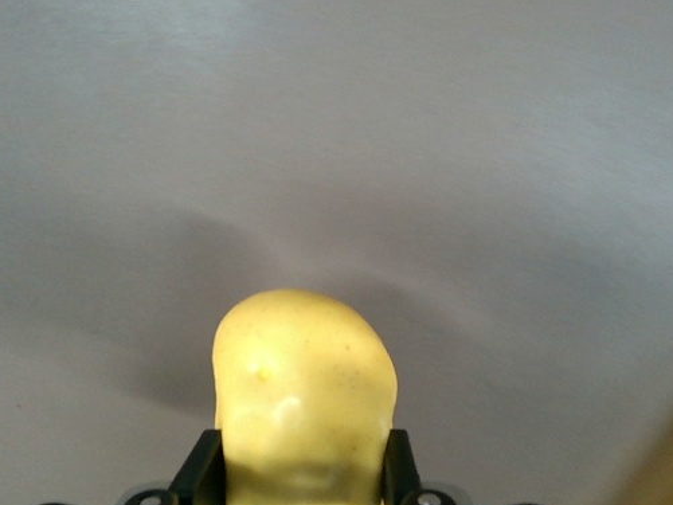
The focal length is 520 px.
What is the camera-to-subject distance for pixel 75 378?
0.740ft

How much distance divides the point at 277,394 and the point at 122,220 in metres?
0.118

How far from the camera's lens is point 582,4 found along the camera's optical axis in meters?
0.186

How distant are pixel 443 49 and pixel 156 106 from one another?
4.22 inches

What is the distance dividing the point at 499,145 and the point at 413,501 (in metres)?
0.137

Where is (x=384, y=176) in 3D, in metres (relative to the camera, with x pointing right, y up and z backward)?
(0.019, 0.029, -0.203)

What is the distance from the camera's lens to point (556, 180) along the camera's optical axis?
0.203 m

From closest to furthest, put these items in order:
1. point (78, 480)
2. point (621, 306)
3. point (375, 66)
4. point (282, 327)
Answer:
1. point (282, 327)
2. point (375, 66)
3. point (621, 306)
4. point (78, 480)

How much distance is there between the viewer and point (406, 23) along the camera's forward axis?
0.188m

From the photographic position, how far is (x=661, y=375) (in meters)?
0.225

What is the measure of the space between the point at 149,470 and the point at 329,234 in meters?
0.142

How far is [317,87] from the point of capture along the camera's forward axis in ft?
0.637

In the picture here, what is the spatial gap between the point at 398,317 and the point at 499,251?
49 mm

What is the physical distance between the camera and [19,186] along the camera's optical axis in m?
0.204

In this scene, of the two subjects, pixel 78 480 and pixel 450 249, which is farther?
pixel 78 480

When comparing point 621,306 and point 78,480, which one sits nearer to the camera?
point 621,306

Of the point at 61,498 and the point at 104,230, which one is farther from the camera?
the point at 61,498

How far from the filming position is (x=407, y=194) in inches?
8.05

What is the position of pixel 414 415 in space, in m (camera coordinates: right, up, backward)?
(0.035, -0.074, -0.231)

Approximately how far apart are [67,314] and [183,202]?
7.2cm

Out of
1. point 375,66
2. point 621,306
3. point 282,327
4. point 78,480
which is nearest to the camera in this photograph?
point 282,327

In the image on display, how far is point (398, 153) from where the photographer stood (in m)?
0.200

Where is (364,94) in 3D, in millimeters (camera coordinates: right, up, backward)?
(10, 58, -195)
